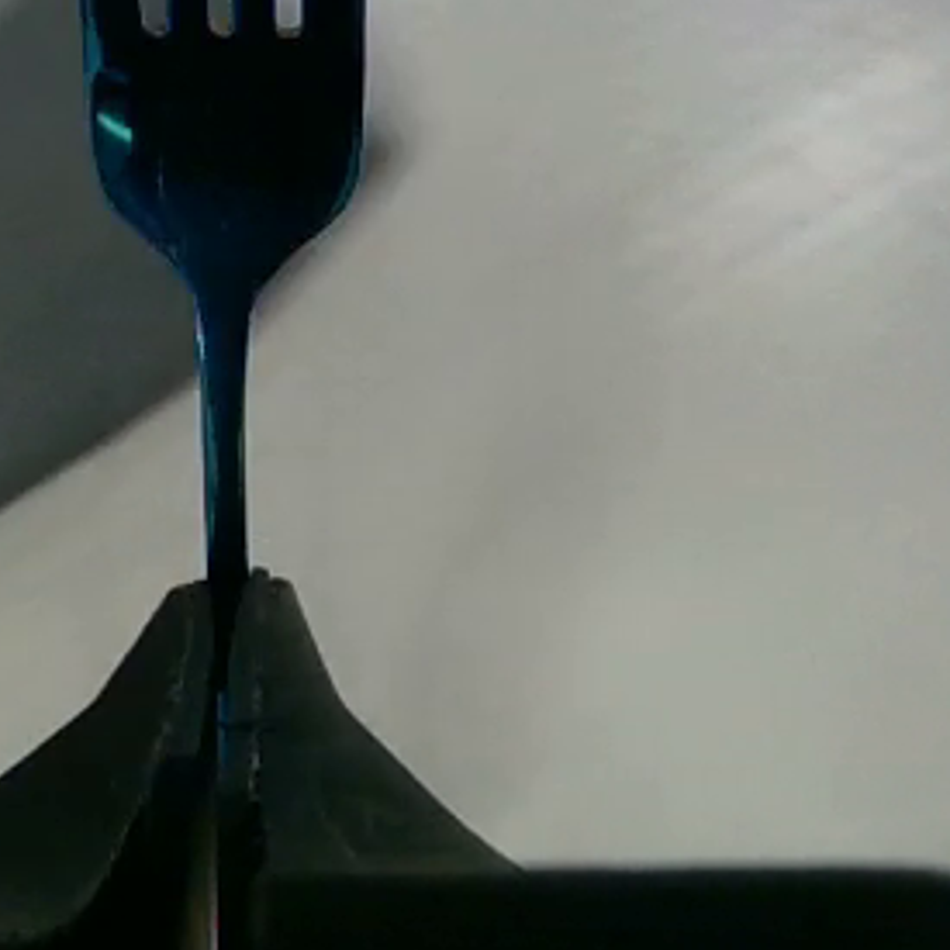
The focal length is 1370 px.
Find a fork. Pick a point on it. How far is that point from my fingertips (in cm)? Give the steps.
Where the fingertips would meet: at (234, 619), depth ≈ 14.9 cm
Fork: at (226, 136), depth ≈ 13.4 cm
Ahead = object depth - fingertip depth = 13.4 - 14.9 = -1.5 cm
Right of the fingertips ≈ 0.0 cm
Down from the fingertips ≈ -4.9 cm
Distance = sqrt(ahead^2 + right^2 + down^2) = sqrt((-1.5)^2 + 0.0^2 + (-4.9)^2) = 5.1 cm
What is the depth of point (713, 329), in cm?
22.0
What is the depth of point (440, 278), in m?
0.219
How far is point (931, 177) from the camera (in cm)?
20.9
